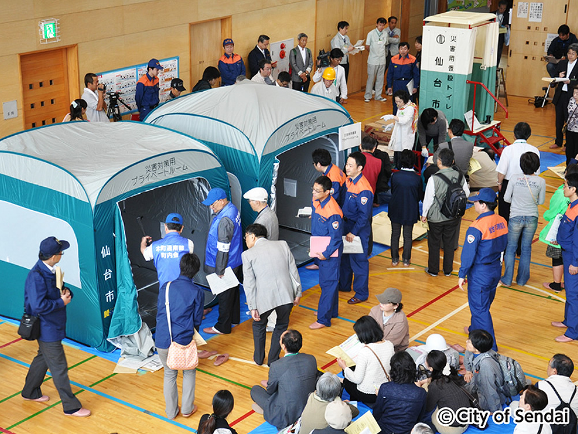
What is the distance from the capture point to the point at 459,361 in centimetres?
759

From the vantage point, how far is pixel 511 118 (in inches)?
704

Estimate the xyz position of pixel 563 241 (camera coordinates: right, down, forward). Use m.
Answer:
(3.19, 0.28, 8.77)

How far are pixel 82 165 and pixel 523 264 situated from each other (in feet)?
18.9

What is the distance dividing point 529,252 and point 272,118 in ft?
12.5

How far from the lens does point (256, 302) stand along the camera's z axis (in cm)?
771

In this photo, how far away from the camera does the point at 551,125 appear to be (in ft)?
57.3

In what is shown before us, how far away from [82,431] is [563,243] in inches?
224

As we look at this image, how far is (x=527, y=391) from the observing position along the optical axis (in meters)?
6.02

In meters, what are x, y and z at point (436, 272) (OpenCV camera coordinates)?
(2.04, 0.77, 10.45)

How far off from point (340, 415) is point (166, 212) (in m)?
4.83

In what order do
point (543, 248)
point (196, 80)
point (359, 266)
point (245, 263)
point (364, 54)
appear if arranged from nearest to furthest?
point (245, 263) → point (359, 266) → point (543, 248) → point (196, 80) → point (364, 54)

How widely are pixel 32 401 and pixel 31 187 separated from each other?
2.35 meters

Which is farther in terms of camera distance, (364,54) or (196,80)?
(364,54)

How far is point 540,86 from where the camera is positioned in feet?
64.2

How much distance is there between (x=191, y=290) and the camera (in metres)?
6.80

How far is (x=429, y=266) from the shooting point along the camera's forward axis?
10.5m

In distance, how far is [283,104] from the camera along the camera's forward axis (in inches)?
410

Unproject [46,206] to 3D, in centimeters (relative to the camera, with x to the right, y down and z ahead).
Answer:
(-266, -12, 826)

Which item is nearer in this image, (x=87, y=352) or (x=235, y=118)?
(x=87, y=352)

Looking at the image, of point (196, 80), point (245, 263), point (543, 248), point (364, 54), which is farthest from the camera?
point (364, 54)

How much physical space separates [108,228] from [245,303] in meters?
2.40

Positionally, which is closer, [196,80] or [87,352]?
[87,352]
